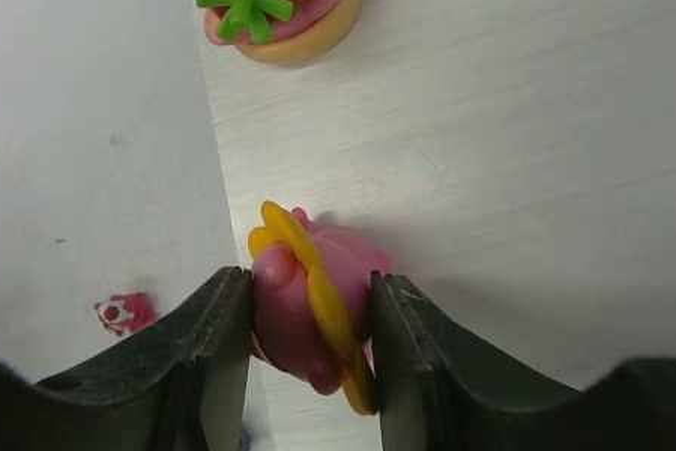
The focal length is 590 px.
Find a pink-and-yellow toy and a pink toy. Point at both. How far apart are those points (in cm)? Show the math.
Pink-and-yellow toy: at (316, 268), depth ≈ 12.7 cm
Pink toy: at (289, 340), depth ≈ 12.8 cm
Difference in the image plane ≈ 1.7 cm
Depth difference = 12.8 - 12.7 = 0.1 cm
Straight-line distance = √(difference in the image plane² + depth difference²) = √(1.7² + 0.1²) = 1.7 cm
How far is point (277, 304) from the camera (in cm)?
12.8
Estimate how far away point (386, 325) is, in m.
0.116
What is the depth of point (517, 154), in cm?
17.2
